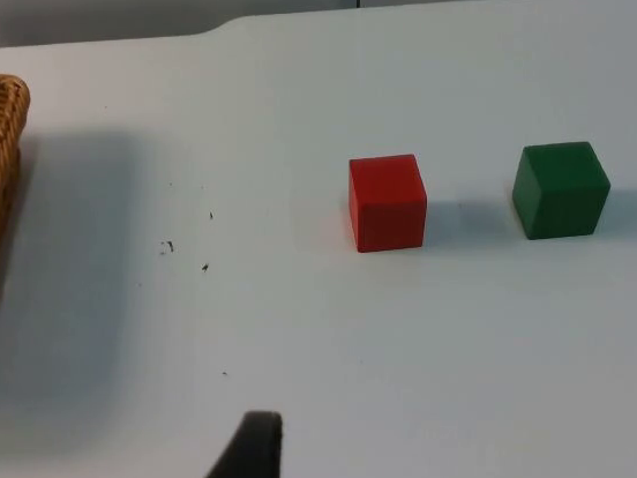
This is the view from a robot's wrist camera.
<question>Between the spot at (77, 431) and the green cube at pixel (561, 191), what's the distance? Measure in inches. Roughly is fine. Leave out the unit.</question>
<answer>14</answer>
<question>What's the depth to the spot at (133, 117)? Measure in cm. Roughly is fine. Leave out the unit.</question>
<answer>64</answer>
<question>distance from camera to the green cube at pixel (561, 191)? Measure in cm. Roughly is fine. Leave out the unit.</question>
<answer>48</answer>
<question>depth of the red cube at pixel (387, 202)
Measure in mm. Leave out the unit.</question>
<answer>476</answer>
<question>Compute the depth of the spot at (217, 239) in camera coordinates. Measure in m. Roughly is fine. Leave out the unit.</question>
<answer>0.53</answer>
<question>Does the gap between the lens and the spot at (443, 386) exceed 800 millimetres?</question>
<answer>no</answer>
